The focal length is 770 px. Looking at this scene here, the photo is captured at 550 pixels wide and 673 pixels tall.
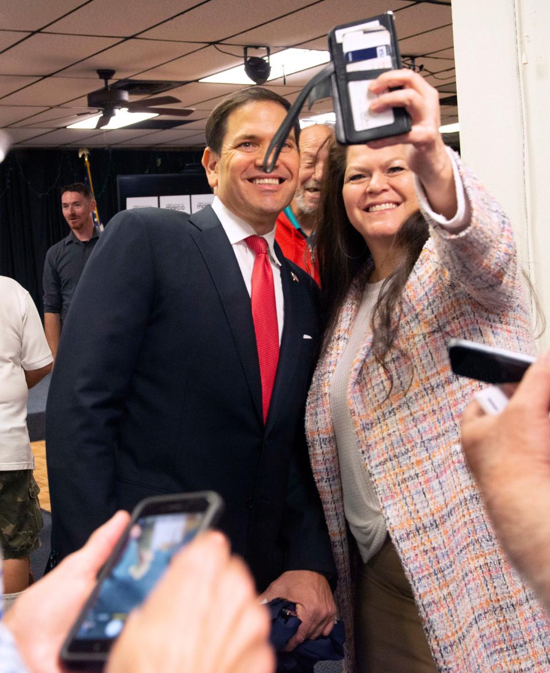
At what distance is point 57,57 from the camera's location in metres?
6.16

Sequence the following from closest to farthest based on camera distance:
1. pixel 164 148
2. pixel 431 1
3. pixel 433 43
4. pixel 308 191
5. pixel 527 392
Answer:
1. pixel 527 392
2. pixel 308 191
3. pixel 431 1
4. pixel 433 43
5. pixel 164 148

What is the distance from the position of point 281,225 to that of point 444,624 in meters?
1.70

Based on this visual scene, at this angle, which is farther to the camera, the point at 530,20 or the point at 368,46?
the point at 530,20

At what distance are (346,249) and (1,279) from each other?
1820mm

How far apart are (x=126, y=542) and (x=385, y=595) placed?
1.10 m

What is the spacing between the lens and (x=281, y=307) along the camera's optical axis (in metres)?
1.77

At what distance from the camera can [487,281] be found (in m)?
1.28

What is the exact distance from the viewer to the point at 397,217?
5.48 feet

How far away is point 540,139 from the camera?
6.49ft

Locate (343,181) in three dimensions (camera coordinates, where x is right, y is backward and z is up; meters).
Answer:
(0.16, -1.81, 0.37)

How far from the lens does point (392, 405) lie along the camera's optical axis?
4.92 feet

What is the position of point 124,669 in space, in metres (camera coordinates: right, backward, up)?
(-0.09, -0.47, -0.20)

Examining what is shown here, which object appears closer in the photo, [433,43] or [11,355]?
[11,355]

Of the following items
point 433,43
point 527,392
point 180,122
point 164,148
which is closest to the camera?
point 527,392

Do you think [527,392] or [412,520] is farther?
[412,520]

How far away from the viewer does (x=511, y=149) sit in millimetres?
2031

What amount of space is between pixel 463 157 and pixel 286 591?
4.07 feet

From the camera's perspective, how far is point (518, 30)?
1.98m

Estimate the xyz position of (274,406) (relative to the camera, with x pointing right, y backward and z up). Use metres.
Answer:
(0.00, -1.62, -0.15)

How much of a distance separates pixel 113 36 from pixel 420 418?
16.5 ft

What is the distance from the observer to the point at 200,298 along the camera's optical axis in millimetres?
1608

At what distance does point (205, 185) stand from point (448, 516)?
6.74 meters
